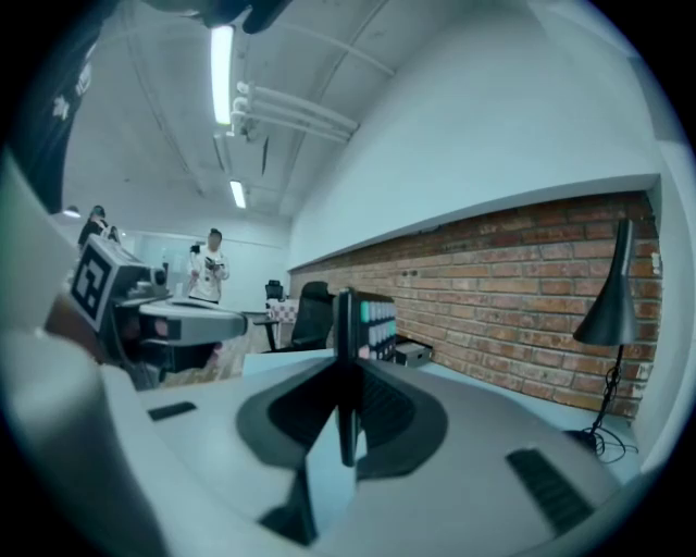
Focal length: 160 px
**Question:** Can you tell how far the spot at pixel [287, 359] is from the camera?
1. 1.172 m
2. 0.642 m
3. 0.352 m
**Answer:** 2

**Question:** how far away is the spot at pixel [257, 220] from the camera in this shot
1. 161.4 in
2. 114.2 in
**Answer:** 1

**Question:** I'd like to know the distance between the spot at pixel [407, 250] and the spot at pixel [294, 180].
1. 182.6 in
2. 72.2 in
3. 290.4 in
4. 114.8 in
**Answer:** 4

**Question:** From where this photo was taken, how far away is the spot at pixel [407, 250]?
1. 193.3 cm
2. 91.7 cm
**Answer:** 2

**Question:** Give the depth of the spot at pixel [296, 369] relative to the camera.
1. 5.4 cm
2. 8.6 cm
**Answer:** 2

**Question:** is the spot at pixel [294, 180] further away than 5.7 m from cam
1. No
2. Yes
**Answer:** 1

